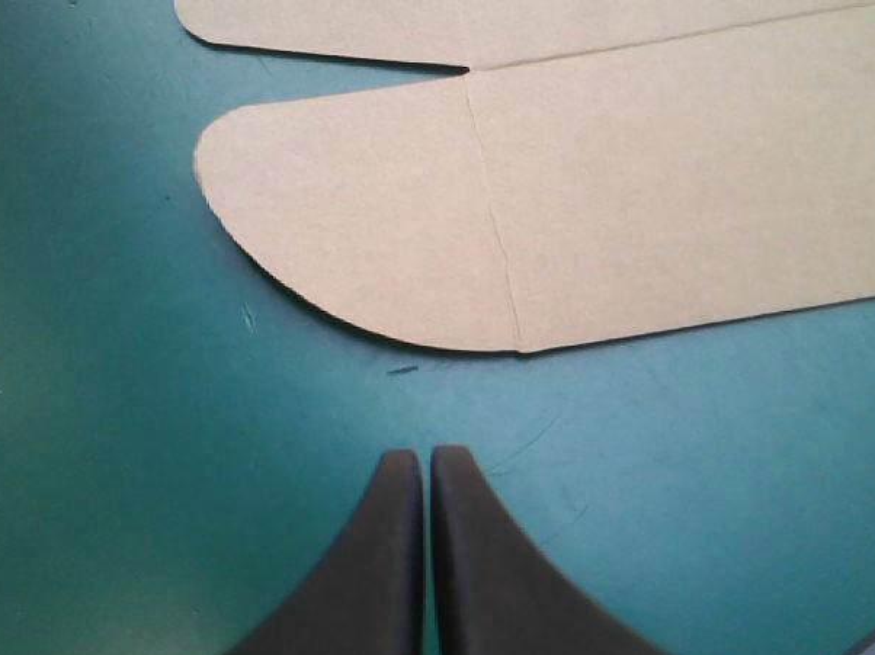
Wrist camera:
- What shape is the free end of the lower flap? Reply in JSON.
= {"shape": "rounded"}
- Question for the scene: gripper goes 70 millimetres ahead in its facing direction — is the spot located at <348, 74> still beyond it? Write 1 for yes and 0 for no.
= 1
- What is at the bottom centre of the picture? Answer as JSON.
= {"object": "dark gripper fingers"}
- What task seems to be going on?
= Possibly folding a box
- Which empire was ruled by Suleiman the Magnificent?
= The Ottoman Empire
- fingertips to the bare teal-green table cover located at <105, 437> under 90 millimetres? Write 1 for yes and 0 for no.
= 0
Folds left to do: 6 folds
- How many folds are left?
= There are 6 folds left to do.
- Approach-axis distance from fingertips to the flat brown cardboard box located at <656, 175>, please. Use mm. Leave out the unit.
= 135
